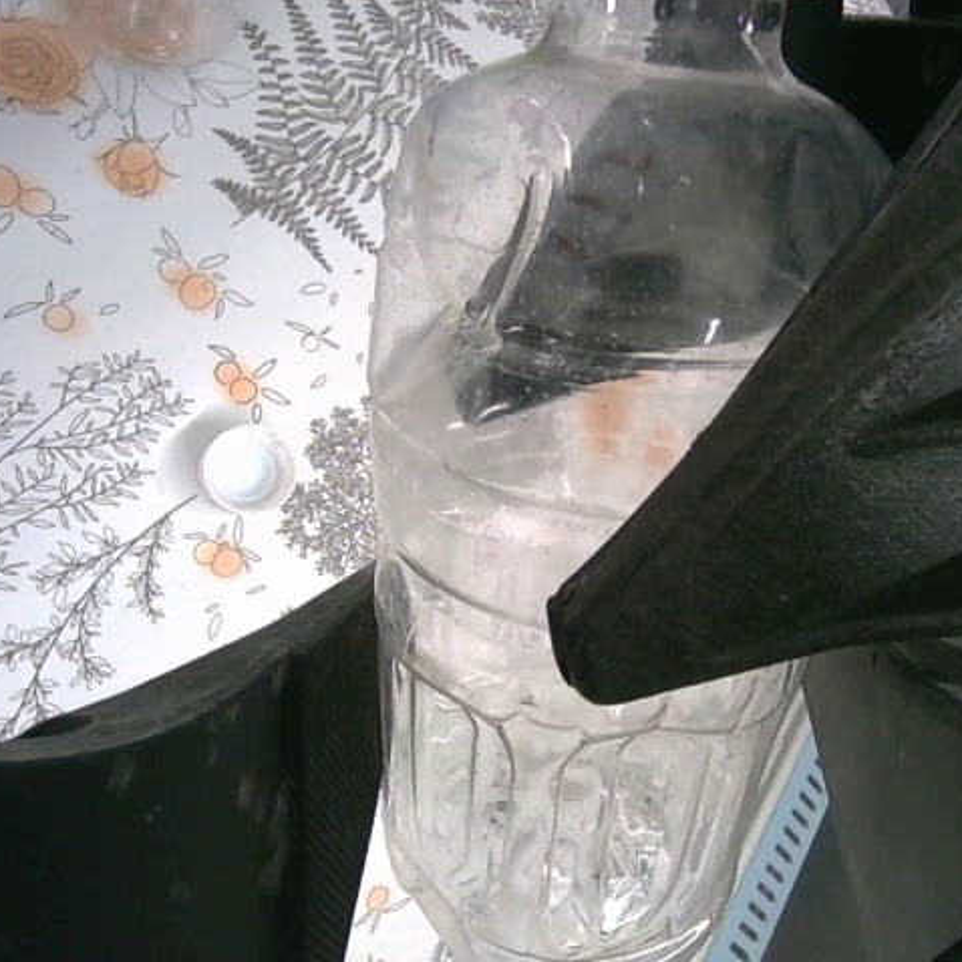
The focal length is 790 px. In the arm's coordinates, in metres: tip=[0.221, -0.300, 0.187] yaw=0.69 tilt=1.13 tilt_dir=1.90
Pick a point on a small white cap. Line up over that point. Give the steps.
Small white cap: pixel (248, 467)
Going straight down, the gripper lands at: (598, 580)
Gap right in the picture ≈ -0.025 m
Gap up in the picture ≈ 0.041 m
Picture right, in the arm's axes = (cos(yaw), sin(yaw)) = (cos(0.69), sin(0.69)) = (0.771, 0.637)
Picture up, in the arm's axes = (-sin(yaw), cos(yaw)) = (-0.637, 0.771)
Move = gap right × picture right + gap up × picture up = -0.025 × (0.771, 0.637) + 0.041 × (-0.637, 0.771) = (-0.045, 0.016) m
New position = tip + move = (0.221, -0.300) + (-0.045, 0.016) = (0.176, -0.284) m
Length of the move = √((-0.045)² + 0.016²) = 0.048 m
Lined up before the move (within 0.02 m)? 0.048 ≥ 0.02, so no
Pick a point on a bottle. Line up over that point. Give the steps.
Bottle: pixel (580, 822)
Going straight down, the gripper lands at: (598, 580)
Gap right in the picture ≈ -0.016 m
Gap up in the picture ≈ -0.037 m
Picture right, in the arm's axes = (cos(yaw), sin(yaw)) = (cos(0.69), sin(0.69)) = (0.771, 0.637)
Picture up, in the arm's axes = (-sin(yaw), cos(yaw)) = (-0.637, 0.771)
Move = gap right × picture right + gap up × picture up = -0.016 × (0.771, 0.637) + (-0.037) × (-0.637, 0.771) = (0.011, -0.039) m
New position = tip + move = (0.221, -0.300) + (0.011, -0.039) = (0.232, -0.339) m
Length of the move = √(0.011² + (-0.039)²) = 0.041 m
Lined up before the move (within 0.02 m)? 0.041 ≥ 0.02, so no
